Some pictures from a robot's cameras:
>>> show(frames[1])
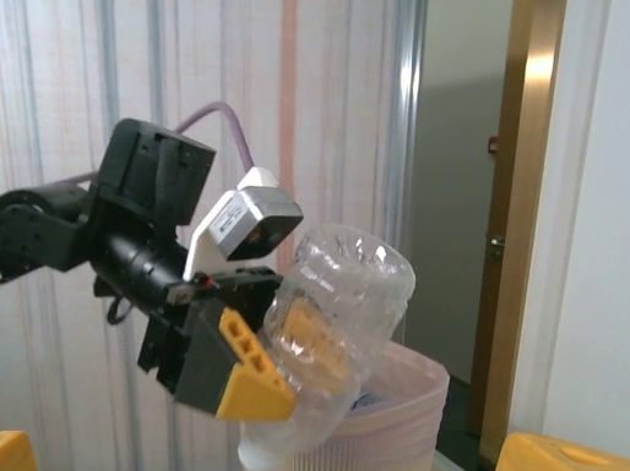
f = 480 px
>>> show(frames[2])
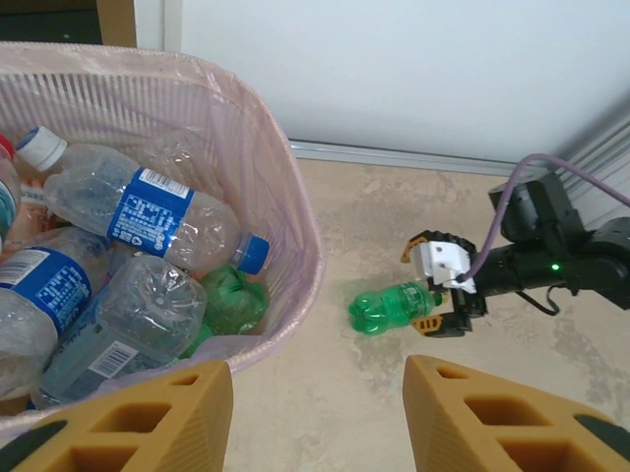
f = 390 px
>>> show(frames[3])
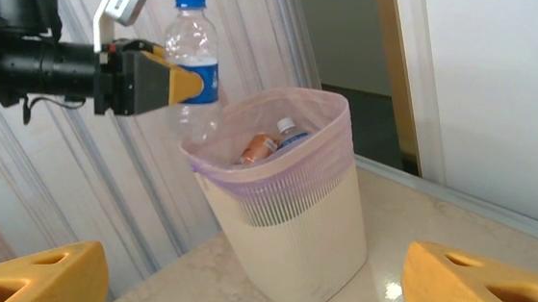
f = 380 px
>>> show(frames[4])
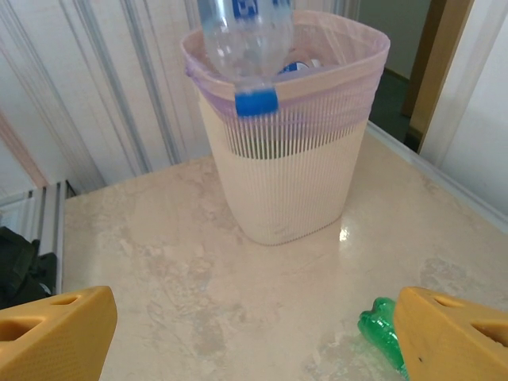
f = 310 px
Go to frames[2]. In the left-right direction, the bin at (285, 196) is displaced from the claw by two centimetres left.
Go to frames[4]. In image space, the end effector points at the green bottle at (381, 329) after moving down.
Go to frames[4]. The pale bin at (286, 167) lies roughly thirty-two centimetres from the fingertips.
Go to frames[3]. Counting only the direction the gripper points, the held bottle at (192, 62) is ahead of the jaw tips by thirty centimetres.
